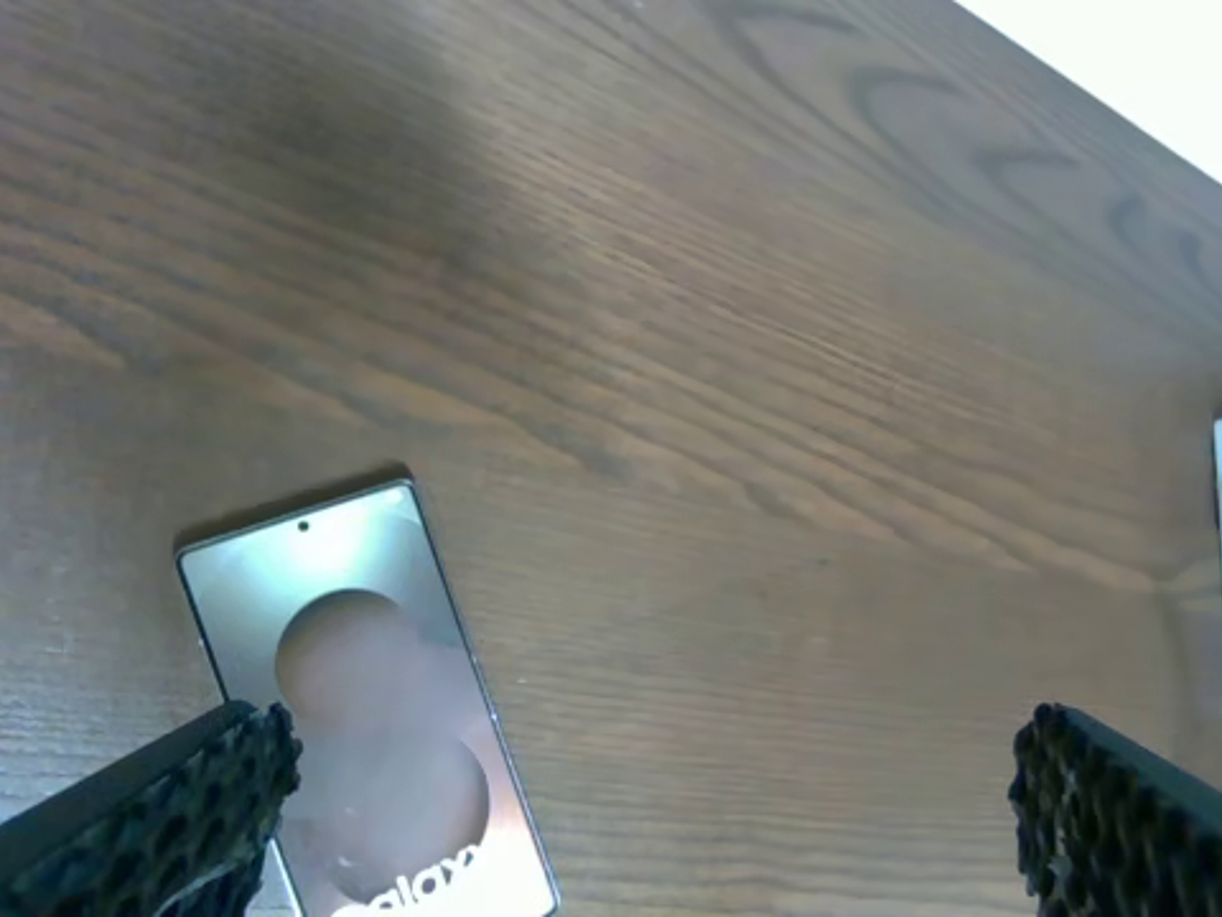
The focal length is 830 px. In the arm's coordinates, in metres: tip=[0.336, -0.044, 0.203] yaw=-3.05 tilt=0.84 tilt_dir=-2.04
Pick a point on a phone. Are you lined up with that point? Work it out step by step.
Phone: at (329, 622)
Spot straight below the gripper: (323, 682)
Offset right in the picture ≈ 0.000 m
Offset up in the picture ≈ 0.019 m
Picture right, in the arm's axes = (cos(yaw), sin(yaw)) = (cos(-3.05), sin(-3.05)) = (-0.996, -0.091)
Picture up, in the arm's axes = (-sin(yaw), cos(yaw)) = (0.091, -0.996)
Move = offset right × picture right + offset up × picture up = 0.000 × (-0.996, -0.091) + 0.019 × (0.091, -0.996) = (0.002, -0.019) m
Goal = tip + move = (0.336, -0.044) + (0.002, -0.019) = (0.338, -0.063) m
Length of the move = √(0.002² + (-0.019)²) = 0.019 m
Lined up (within 0.02 m)? 0.019 < 0.02, so yes
